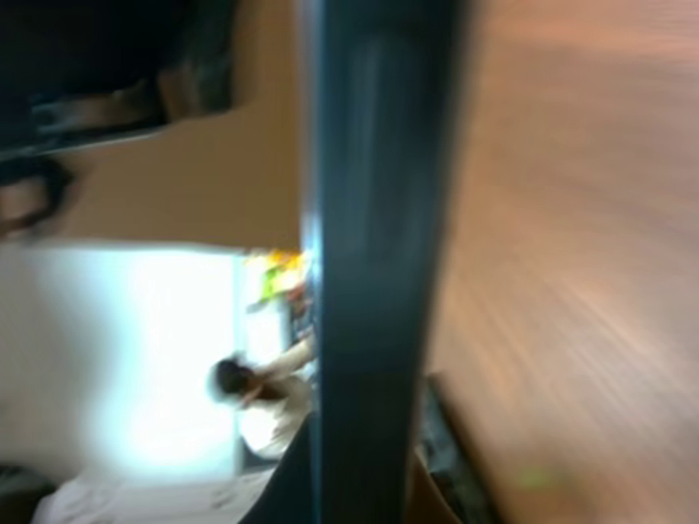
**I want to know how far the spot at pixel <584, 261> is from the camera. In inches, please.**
Depth: 12.6 inches.

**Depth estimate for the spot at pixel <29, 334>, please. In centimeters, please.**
That's 259.3 centimeters.

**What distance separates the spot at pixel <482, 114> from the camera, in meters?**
Its depth is about 0.465 meters.

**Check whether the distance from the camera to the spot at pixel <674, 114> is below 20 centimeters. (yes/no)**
no

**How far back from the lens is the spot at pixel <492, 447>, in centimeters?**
I'd say 44.0 centimeters.

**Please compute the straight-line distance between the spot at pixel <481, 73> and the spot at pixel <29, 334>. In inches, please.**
approx 114.3 inches

